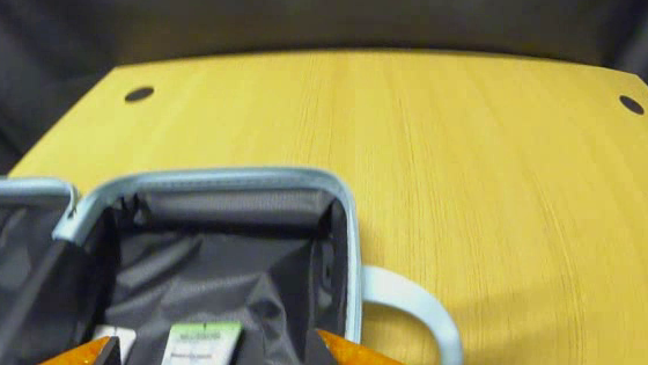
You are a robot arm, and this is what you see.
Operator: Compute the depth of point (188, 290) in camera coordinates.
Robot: Close to 28.5 centimeters.
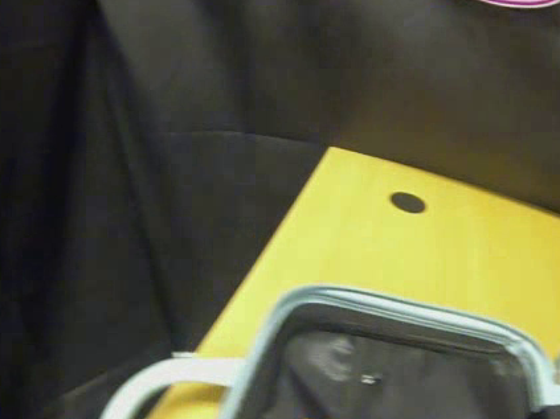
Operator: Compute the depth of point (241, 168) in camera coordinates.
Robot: Close to 75.9 centimeters.
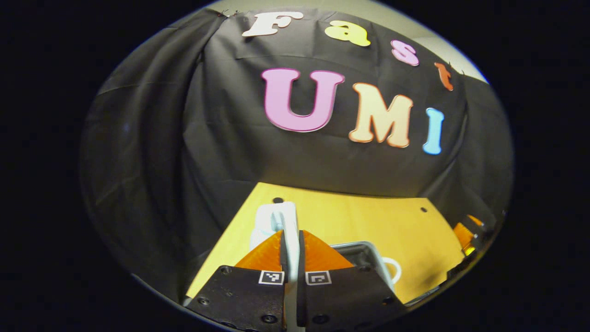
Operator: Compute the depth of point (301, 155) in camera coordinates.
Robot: Close to 65.6 centimeters.
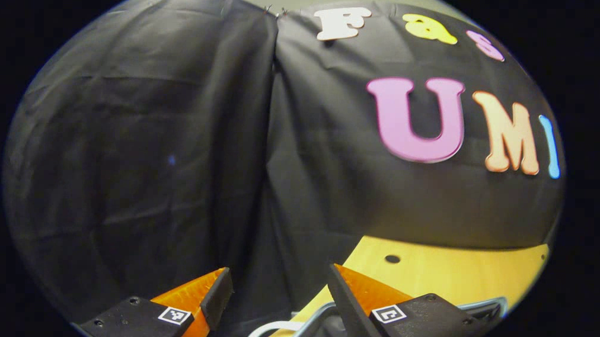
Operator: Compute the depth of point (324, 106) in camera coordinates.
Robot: Close to 62.7 centimeters.
